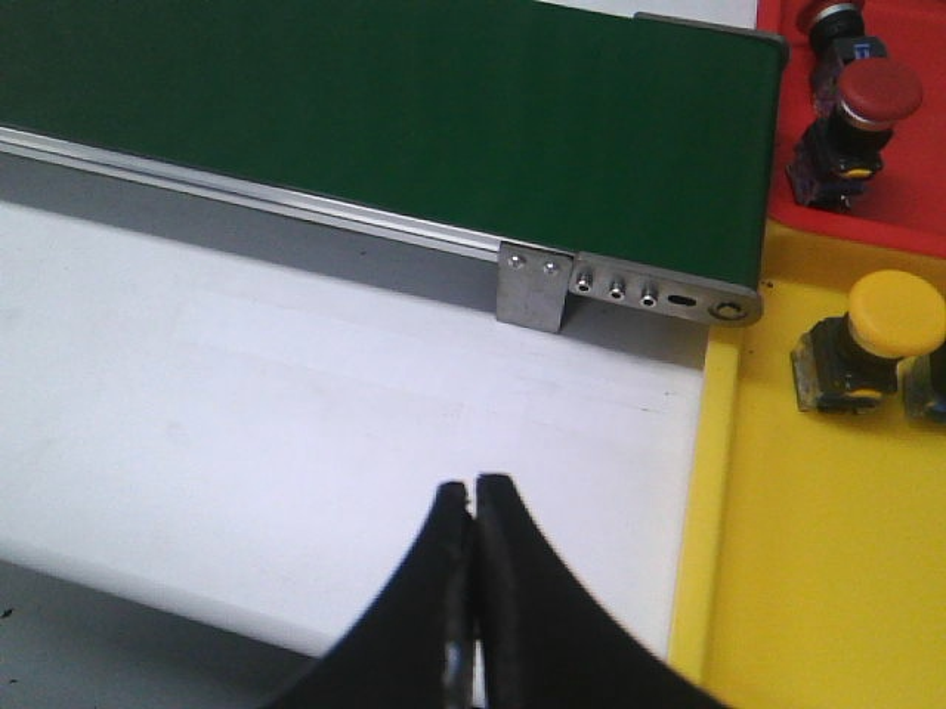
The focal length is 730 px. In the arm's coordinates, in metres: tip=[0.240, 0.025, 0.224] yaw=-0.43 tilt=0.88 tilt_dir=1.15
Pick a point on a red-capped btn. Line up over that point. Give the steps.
Red-capped btn: at (859, 121)
Going straight down, the gripper lands at: (494, 671)
Gap right in the picture ≈ 0.180 m
Gap up in the picture ≈ 0.230 m
Picture right, in the arm's axes = (cos(yaw), sin(yaw)) = (cos(-0.43), sin(-0.43)) = (0.909, -0.417)
Picture up, in the arm's axes = (-sin(yaw), cos(yaw)) = (0.417, 0.909)
Move = gap right * picture right + gap up * picture up = 0.180 * (0.909, -0.417) + 0.230 * (0.417, 0.909) = (0.260, 0.134) m
Goal = tip + move = (0.240, 0.025) + (0.260, 0.134) = (0.500, 0.159) m
Length of the move = sqrt(0.260^2 + 0.134^2) = 0.292 m
Lined up already (within 0.02 m)? 0.292 >= 0.02, so no
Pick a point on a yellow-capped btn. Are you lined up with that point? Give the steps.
Yellow-capped btn: at (866, 343)
Going straight down, the gripper lands at: (494, 671)
Gap right in the picture ≈ 0.150 m
Gap up in the picture ≈ 0.111 m
Picture right, in the arm's axes = (cos(yaw), sin(yaw)) = (cos(-0.43), sin(-0.43)) = (0.909, -0.417)
Picture up, in the arm's axes = (-sin(yaw), cos(yaw)) = (0.417, 0.909)
Move = gap right * picture right + gap up * picture up = 0.150 * (0.909, -0.417) + 0.111 * (0.417, 0.909) = (0.183, 0.038) m
Goal = tip + move = (0.240, 0.025) + (0.183, 0.038) = (0.423, 0.063) m
Length of the move = sqrt(0.183^2 + 0.038^2) = 0.187 m
Lined up (within 0.02 m)? 0.187 >= 0.02, so no
